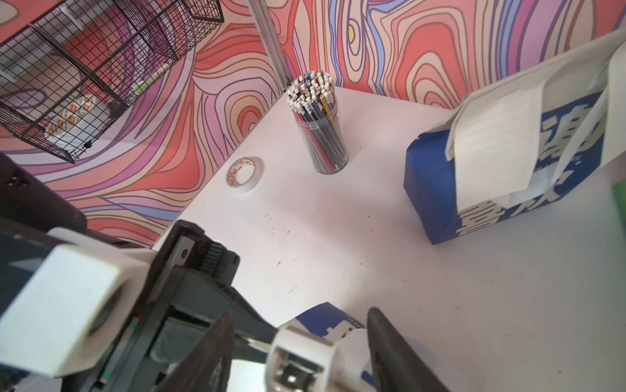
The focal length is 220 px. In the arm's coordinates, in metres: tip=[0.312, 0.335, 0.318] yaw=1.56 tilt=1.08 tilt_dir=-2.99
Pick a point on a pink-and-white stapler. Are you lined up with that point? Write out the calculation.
Pink-and-white stapler: pixel (301, 355)
Spot straight below the gripper: (313, 325)
Offset right in the image ≈ -0.005 m
Offset up in the image ≈ -0.012 m
Image right, in the arm's axes = (cos(yaw), sin(yaw)) = (cos(1.56), sin(1.56)) = (0.011, 1.000)
Image up, in the arm's axes = (-sin(yaw), cos(yaw)) = (-1.000, 0.011)
Move = offset right × image right + offset up × image up = -0.005 × (0.011, 1.000) + (-0.012) × (-1.000, 0.011) = (0.012, -0.005) m
Target = tip + move = (0.312, 0.335) + (0.012, -0.005) = (0.324, 0.330) m
Distance to move = √(0.012² + (-0.005)²) = 0.013 m
Lined up (within 0.02 m)? 0.013 < 0.02, so yes
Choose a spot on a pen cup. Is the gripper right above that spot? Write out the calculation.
Pen cup: pixel (320, 135)
Spot straight below the gripper: (313, 325)
Offset right in the image ≈ -0.023 m (measured parallel to the ground, though from here the point appears right of the landing spot)
Offset up in the image ≈ 0.307 m
Image right, in the arm's axes = (cos(yaw), sin(yaw)) = (cos(1.56), sin(1.56)) = (0.011, 1.000)
Image up, in the arm's axes = (-sin(yaw), cos(yaw)) = (-1.000, 0.011)
Move = offset right × image right + offset up × image up = -0.023 × (0.011, 1.000) + 0.307 × (-1.000, 0.011) = (-0.307, -0.020) m
Target = tip + move = (0.312, 0.335) + (-0.307, -0.020) = (0.005, 0.315) m
Distance to move = √((-0.307)² + (-0.020)²) = 0.308 m
Lined up (within 0.02 m)? 0.308 ≥ 0.02, so no
